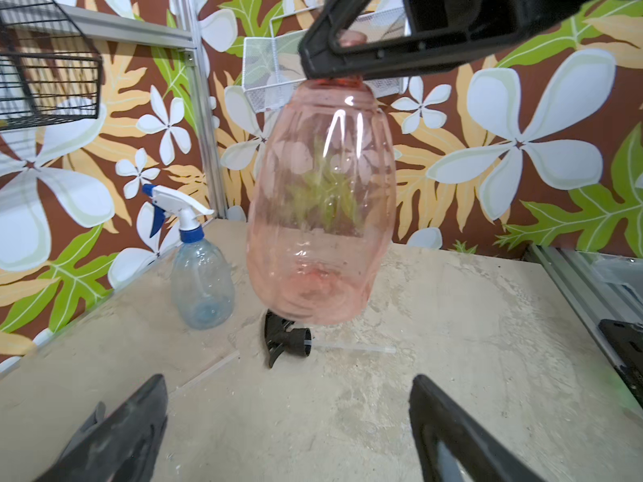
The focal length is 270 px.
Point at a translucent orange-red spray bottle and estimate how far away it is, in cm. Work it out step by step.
Pixel: (320, 200)
Opposite edges: (254, 194), (395, 204)
Span in pixels = sqrt((395 - 254)**2 + (204 - 194)**2) = 141 px
True span ~ 7.4 cm
Depth = focal length * true span / span in pixels = 270 * 7.4 / 141 = 14.2 cm
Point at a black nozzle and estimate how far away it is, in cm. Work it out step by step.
Pixel: (286, 342)
Opposite edges: (264, 340), (310, 333)
Span in pixels = sqrt((310 - 264)**2 + (340 - 333)**2) = 47 px
True span ~ 6.2 cm
Depth = focal length * true span / span in pixels = 270 * 6.2 / 47 = 35.6 cm
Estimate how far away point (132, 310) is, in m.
0.440
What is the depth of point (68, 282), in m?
0.443
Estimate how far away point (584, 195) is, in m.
0.474
